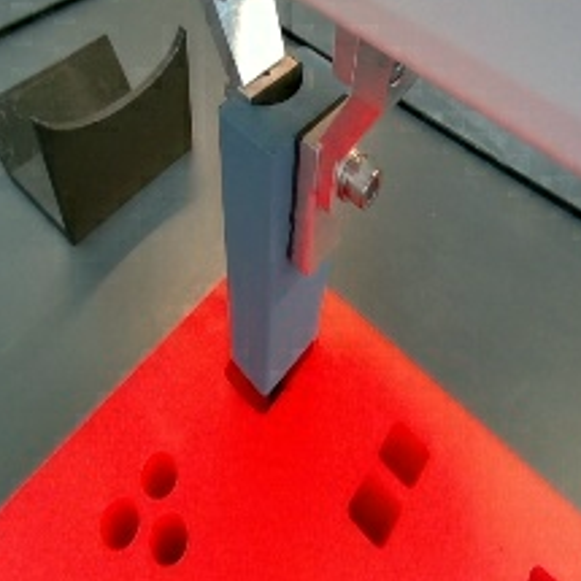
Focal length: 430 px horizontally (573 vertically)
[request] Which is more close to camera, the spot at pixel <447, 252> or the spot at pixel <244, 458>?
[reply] spot at pixel <244, 458>
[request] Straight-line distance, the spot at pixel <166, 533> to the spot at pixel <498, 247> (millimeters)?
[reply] 286
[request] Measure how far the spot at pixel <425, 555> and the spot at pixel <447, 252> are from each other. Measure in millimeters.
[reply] 197
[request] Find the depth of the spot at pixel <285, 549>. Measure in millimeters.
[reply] 161
